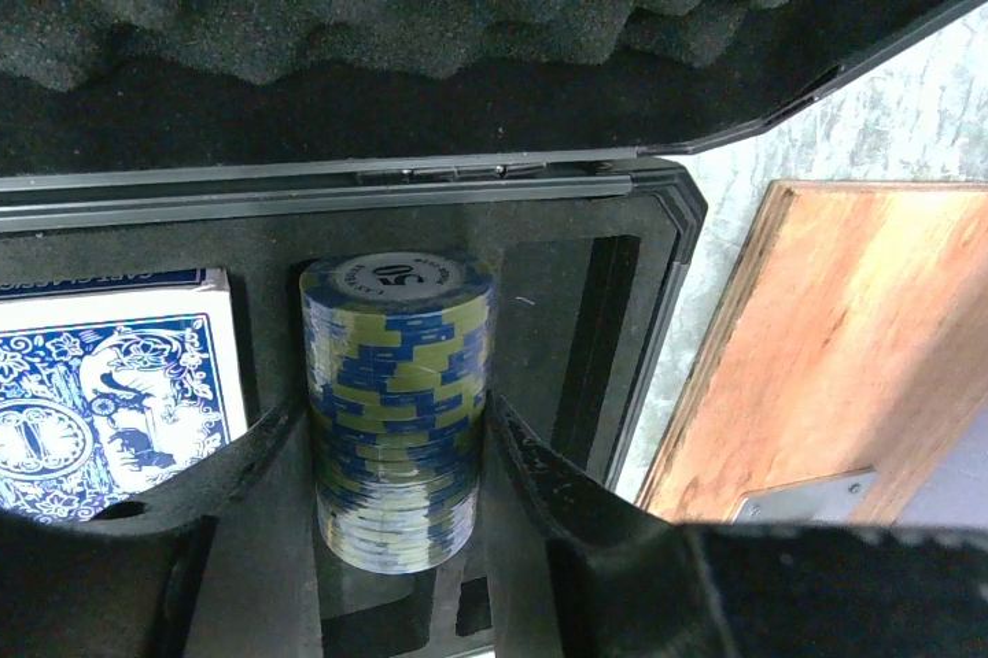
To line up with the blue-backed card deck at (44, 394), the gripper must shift left.
